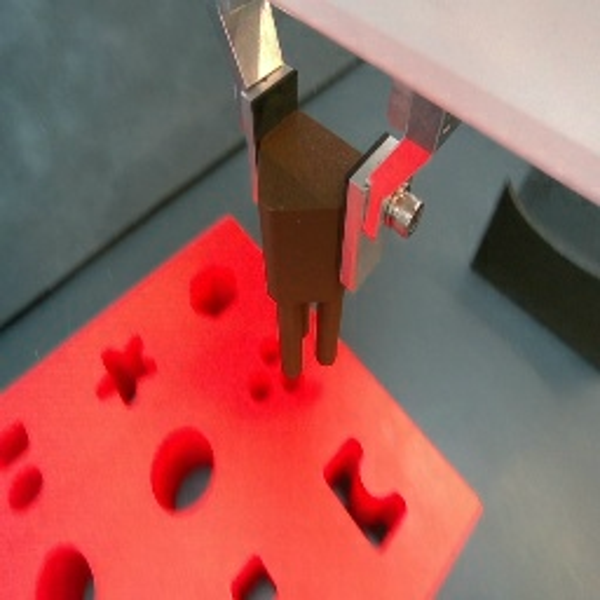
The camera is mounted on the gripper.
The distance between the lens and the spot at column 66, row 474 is 20.4 cm.
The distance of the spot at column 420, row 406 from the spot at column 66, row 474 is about 23.4 cm.
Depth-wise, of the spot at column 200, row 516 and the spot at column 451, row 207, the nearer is the spot at column 200, row 516.
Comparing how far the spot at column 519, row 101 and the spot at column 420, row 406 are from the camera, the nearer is the spot at column 519, row 101.
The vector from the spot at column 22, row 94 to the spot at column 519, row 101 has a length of 37.4 cm.
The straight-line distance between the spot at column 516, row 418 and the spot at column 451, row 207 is 17.1 cm.
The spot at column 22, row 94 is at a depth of 30.4 cm.
